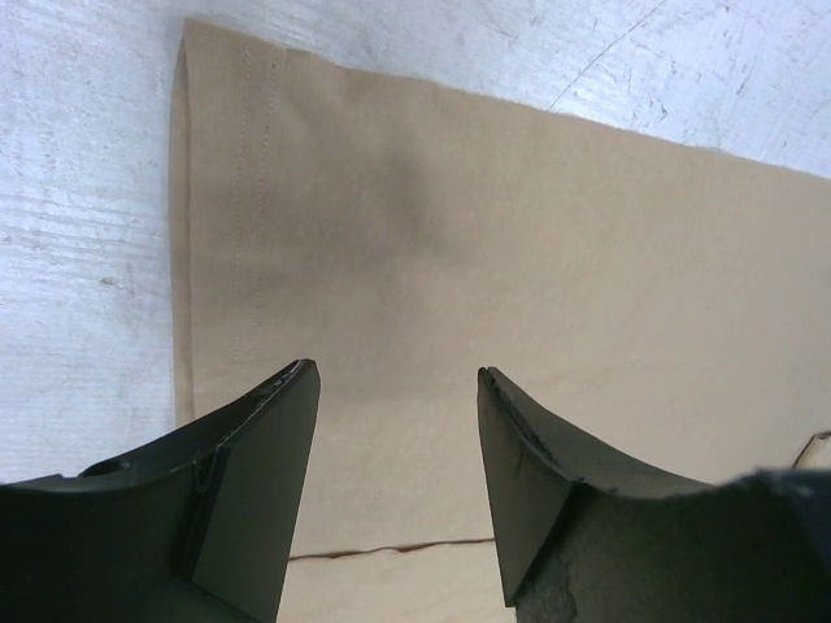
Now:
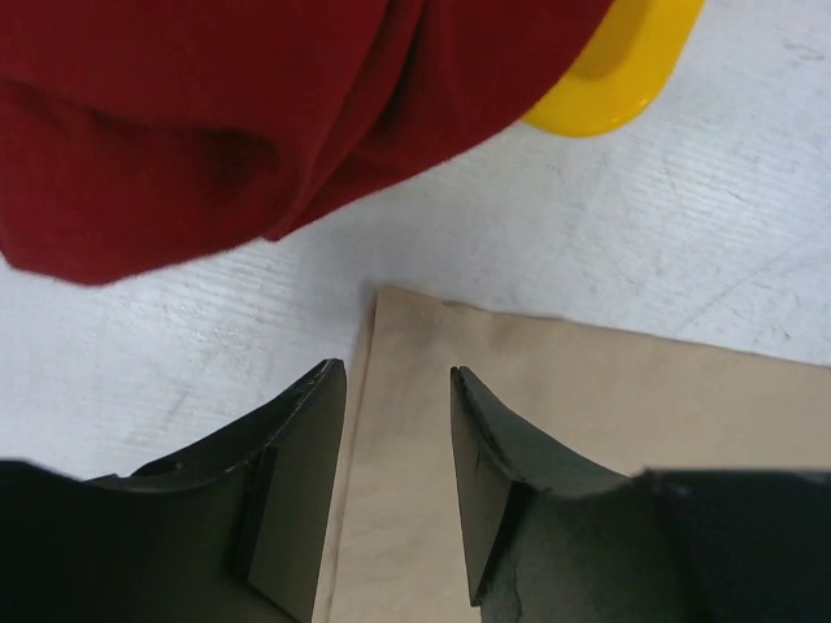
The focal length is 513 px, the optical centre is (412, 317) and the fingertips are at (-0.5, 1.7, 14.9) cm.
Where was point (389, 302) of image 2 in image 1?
[202, 39]
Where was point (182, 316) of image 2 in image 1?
out of view
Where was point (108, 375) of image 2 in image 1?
out of view
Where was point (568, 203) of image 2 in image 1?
out of view
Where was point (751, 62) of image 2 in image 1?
out of view
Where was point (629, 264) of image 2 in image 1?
[499, 6]
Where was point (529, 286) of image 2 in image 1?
[384, 31]
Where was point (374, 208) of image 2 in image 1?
out of view
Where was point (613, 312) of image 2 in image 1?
[485, 73]
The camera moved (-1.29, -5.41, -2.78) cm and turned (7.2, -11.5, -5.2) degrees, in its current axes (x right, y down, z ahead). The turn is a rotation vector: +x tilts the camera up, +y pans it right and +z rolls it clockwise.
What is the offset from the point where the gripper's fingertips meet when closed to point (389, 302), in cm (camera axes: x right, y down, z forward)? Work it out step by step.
In image 1: (202, 39)
Lens distortion: small
Without the rotation = (202, 39) rotated by (-7.2, 11.5, 5.2) degrees = (343, 118)
Disparity in y = 118 − 302 = -184 px
Pixels from centre = 118 − 317 = -199 px
Depth = (focal length × move down − pixels from centre × move ahead) / disparity = (513 × (-5.41) − (-199) × (-2.78)) / (-184) = (-2775.33 − 553.22) / (-184) = -3328.55 / (-184) = 18.1 cm
Right of the camera = (x − centre x) × depth / focal length = (389 − 412) × 18.1 / 513 = -0.8 cm
Down from the camera = (y − centre y) × depth / focal length = (302 − 317) × 18.1 / 513 = -0.5 cm
Offset = (right, down, depth) − fingertips = (-0.8, -0.5, 18.1) − (-0.5, 1.7, 14.9) = (-0.3, -2.2, 3.2) cm
Is that point where the fingertips would close? no
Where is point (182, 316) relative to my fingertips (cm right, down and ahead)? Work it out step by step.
In image 1: out of view, so can't triangulate
Depth ≈ 17.9 cm
Right of the camera = (x − centre x) × depth / focal length = (182 − 412) × 17.9 / 513 = -8.0 cm
Down from the camera = (y − centre y) × depth / focal length = (316 − 317) × 17.9 / 513 = 0.0 cm
Offset = (right, down, depth) − fingertips = (-8.0, 0.0, 17.9) − (-0.5, 1.7, 14.9) = (-7.5, -1.7, 3.0) cm
Is that point where the fingertips would close? no
